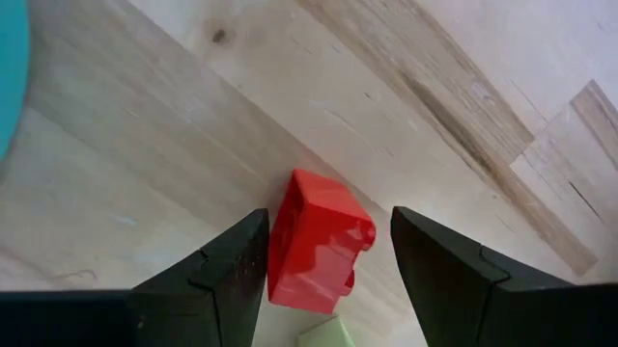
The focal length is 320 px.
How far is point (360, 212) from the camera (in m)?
0.087
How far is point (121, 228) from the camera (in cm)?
10.2
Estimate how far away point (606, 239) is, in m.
0.135
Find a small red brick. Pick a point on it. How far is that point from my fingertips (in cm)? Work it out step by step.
Where the fingertips would meet: pixel (337, 225), depth ≈ 10.9 cm
Small red brick: pixel (317, 240), depth ≈ 8.3 cm
Ahead = object depth − fingertip depth = 8.3 − 10.9 = -2.6 cm
Right of the fingertips ≈ -0.8 cm
Down from the fingertips ≈ -0.1 cm
Distance = √(ahead² + right² + down²) = √((-2.6)² + (-0.8)² + (-0.1)²) = 2.7 cm
